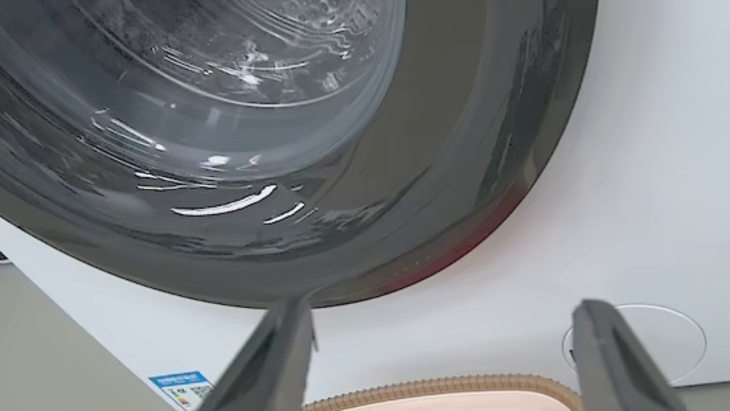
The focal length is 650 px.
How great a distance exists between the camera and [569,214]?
40.9 cm

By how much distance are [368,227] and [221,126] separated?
12.6cm

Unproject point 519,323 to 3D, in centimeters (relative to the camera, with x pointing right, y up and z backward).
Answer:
(11.9, -9.3, -49.2)

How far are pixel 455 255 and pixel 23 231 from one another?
369 mm

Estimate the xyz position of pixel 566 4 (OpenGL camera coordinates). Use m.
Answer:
(0.089, 0.089, -0.280)

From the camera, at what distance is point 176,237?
47.1 cm

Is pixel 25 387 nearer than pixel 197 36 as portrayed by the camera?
No

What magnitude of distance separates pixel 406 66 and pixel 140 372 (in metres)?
0.488

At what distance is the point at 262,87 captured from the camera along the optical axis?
1.404 ft

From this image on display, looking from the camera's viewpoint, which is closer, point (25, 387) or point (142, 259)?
point (142, 259)

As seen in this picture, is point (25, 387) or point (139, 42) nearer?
point (139, 42)

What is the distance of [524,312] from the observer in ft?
1.581

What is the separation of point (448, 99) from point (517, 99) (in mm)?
36

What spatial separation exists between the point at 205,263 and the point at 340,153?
152 mm

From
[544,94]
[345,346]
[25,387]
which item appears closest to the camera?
[544,94]

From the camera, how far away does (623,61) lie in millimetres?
331

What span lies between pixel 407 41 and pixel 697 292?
28.0cm

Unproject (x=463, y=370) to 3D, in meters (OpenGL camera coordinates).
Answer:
(0.085, -0.144, -0.553)

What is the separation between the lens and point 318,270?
446mm

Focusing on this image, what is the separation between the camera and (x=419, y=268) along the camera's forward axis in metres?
0.412

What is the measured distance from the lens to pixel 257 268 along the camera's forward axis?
18.32 inches

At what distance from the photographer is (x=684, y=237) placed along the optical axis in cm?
40.3

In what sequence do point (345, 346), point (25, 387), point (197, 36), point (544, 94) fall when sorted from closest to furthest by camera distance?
point (544, 94)
point (197, 36)
point (345, 346)
point (25, 387)
